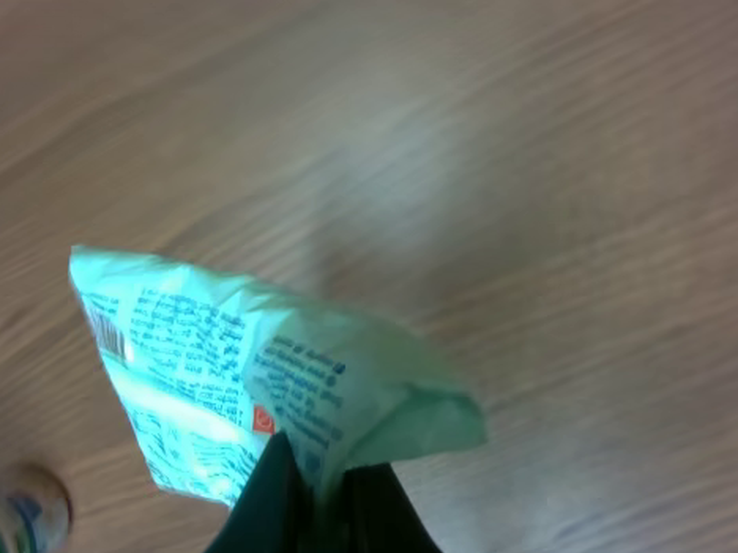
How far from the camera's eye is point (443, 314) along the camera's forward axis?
33.0 centimetres

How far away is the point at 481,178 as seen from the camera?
32.1 cm

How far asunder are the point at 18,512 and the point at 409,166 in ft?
1.123

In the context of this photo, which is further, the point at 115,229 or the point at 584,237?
the point at 115,229

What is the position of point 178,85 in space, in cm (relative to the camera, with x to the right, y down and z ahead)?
(-12.7, -12.8, 33.4)

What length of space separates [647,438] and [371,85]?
278 mm

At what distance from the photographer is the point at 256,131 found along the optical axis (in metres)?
0.331

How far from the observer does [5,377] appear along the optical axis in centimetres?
36.4

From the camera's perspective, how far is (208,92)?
0.332 m

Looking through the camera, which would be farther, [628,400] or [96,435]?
[96,435]

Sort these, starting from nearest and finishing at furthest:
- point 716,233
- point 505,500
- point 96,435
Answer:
point 716,233 < point 505,500 < point 96,435

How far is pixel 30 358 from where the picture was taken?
1.184ft

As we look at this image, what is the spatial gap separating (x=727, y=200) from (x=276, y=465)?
1.085 feet

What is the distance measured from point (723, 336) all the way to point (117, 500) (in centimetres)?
41.8

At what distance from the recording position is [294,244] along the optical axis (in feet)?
1.100

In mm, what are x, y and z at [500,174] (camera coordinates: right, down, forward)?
(80, -63, 319)

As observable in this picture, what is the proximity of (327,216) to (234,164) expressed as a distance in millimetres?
72

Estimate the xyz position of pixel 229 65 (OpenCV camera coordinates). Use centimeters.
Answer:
(-9.2, -13.8, 32.9)

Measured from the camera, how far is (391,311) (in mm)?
333

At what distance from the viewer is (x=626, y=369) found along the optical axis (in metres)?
0.322

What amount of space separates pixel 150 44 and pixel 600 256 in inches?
12.61

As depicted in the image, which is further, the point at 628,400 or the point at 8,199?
the point at 8,199

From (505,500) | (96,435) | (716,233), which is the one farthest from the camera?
(96,435)
